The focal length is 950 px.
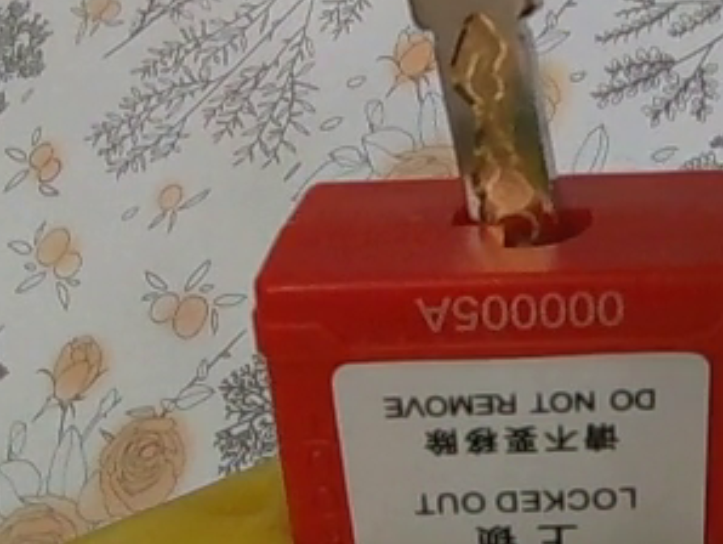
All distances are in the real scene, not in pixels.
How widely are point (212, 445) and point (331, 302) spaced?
0.22m

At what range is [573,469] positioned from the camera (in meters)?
0.07

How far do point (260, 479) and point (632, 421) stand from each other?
37mm

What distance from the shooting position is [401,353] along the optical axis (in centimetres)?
6.8

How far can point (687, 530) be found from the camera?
0.07 meters

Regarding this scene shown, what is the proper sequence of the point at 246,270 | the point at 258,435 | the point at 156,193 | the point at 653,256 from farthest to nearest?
the point at 156,193, the point at 246,270, the point at 258,435, the point at 653,256

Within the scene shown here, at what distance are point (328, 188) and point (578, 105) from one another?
0.658 ft

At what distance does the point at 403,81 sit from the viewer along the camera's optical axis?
0.960 ft

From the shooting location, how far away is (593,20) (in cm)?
27.3

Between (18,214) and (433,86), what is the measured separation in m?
0.15

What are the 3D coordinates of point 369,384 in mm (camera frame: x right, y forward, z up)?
(1, 70, -8)

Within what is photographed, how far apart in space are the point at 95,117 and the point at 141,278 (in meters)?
0.07

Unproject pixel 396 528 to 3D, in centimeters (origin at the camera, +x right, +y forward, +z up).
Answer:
(0.3, 7.5, -1.9)

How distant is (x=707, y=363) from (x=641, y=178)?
0.062 ft

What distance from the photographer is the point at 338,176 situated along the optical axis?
11.78 inches

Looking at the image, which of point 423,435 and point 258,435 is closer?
point 423,435

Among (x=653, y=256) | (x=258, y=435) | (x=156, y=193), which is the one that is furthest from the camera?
(x=156, y=193)

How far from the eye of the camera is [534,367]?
0.220 feet

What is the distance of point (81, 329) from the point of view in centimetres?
31.0

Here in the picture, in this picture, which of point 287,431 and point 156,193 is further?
point 156,193

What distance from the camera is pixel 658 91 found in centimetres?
25.6

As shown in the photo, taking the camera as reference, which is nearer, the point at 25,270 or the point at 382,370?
the point at 382,370

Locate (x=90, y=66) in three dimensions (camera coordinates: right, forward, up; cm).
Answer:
(-9.5, 34.9, 7.4)
